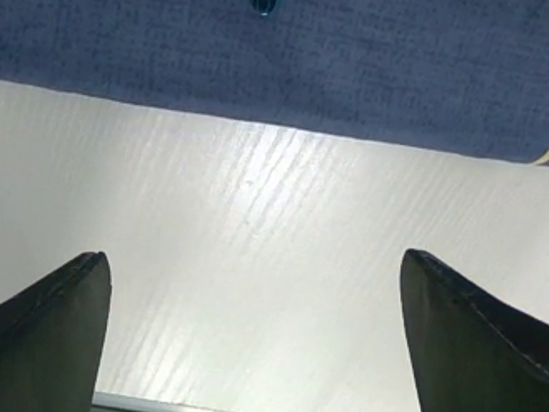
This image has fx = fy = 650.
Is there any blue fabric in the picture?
Yes, there is blue fabric in the picture.
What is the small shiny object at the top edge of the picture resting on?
the blue cloth
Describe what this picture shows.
A view down past two dark gripper fingers at a shiny white surface, with a blue cloth along the top and a small, shiny dark teal object on the cloth at the top edge.
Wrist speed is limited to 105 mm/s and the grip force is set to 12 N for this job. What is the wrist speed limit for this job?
The wrist speed limit is 105 mm/s.
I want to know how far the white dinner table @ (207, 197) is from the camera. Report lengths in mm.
266mm
